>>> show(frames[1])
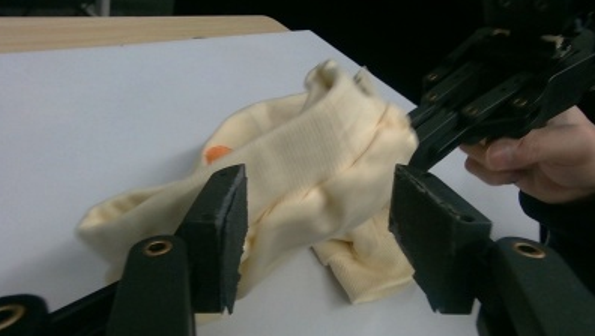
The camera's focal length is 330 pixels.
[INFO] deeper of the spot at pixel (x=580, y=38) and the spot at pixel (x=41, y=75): The spot at pixel (x=41, y=75)
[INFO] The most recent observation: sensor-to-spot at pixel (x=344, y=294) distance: 0.243 meters
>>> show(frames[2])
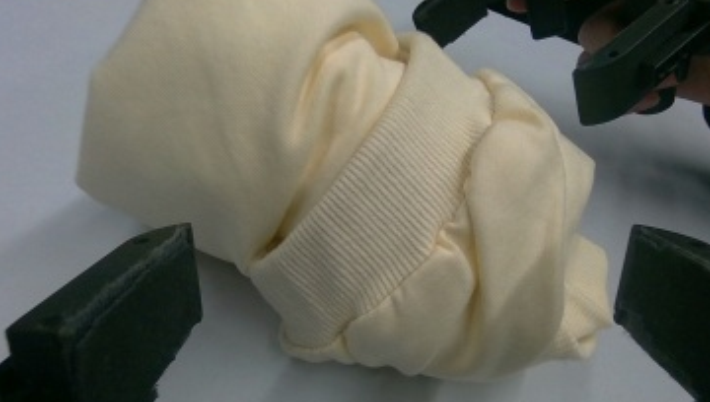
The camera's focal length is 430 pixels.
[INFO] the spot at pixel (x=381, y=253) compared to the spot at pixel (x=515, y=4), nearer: The spot at pixel (x=381, y=253)
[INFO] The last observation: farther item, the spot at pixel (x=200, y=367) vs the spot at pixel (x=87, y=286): The spot at pixel (x=200, y=367)
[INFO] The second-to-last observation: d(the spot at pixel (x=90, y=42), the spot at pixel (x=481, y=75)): 0.391 meters
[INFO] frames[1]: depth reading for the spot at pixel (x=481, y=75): 0.203 meters
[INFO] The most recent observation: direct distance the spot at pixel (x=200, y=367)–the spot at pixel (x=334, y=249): 0.068 meters
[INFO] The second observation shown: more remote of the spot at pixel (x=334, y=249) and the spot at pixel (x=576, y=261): The spot at pixel (x=576, y=261)
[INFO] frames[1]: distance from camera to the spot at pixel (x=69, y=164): 0.223 meters
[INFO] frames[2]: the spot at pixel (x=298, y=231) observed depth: 0.105 meters
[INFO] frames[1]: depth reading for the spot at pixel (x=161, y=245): 0.066 meters
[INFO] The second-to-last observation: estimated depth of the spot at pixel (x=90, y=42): 0.361 meters
